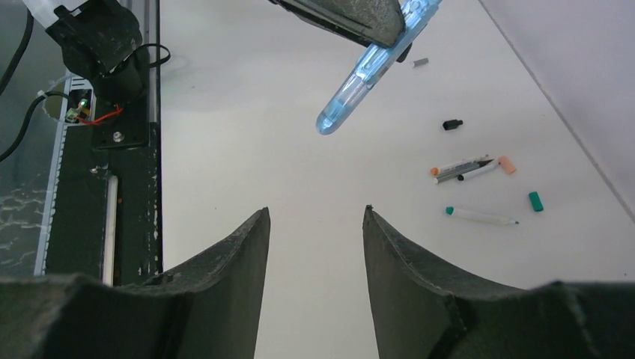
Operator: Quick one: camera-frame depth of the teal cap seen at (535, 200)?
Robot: 497 mm.
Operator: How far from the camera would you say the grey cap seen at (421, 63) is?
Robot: 619 mm.
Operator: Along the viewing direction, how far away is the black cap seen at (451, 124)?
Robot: 546 mm.
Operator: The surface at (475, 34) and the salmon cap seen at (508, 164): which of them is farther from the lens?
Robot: The surface at (475, 34).
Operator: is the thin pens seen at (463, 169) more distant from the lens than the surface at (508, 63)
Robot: No.
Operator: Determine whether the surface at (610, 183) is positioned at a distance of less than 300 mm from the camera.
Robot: No.
